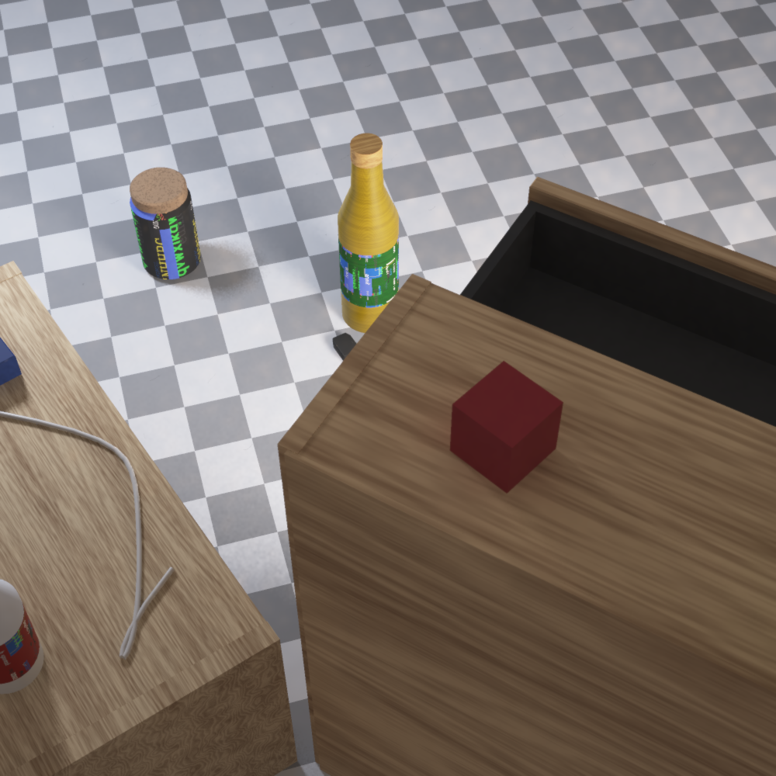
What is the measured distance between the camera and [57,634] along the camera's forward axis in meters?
0.921

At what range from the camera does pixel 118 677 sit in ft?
2.953

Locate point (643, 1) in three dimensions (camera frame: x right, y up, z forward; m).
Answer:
(0.338, 0.511, 1.735)

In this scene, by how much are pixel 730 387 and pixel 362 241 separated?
1.621ft

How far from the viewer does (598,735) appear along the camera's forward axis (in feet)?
2.531

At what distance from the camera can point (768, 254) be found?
56.73 inches

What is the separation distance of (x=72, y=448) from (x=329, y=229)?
532 millimetres

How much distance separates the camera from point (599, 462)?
2.390 ft

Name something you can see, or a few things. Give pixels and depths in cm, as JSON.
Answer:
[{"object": "jar", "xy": [164, 223], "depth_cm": 135.0}]

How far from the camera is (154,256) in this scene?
4.560 ft

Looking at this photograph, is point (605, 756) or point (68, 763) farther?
point (68, 763)

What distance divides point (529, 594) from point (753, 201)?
923mm

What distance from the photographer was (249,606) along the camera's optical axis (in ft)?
3.065

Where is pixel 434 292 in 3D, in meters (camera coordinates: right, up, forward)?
(0.029, 0.059, 0.809)

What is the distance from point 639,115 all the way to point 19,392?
869mm

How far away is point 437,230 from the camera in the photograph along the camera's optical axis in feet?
4.816

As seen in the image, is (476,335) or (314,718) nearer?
(476,335)

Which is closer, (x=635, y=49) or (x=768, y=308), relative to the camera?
(x=768, y=308)
